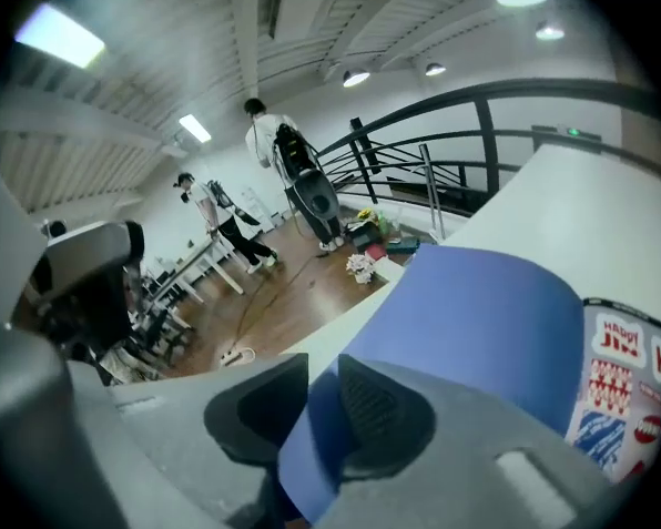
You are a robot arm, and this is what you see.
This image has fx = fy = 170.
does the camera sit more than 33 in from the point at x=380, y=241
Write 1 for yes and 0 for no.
1
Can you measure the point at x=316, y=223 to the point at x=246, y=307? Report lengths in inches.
~47.3 in
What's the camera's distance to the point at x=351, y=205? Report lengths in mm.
It's about 2522 mm away.
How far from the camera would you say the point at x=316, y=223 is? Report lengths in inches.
Its depth is about 68.0 in.
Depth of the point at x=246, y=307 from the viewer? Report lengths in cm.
It's roughly 171.0 cm from the lens.
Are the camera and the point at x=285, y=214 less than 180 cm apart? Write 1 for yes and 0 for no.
0
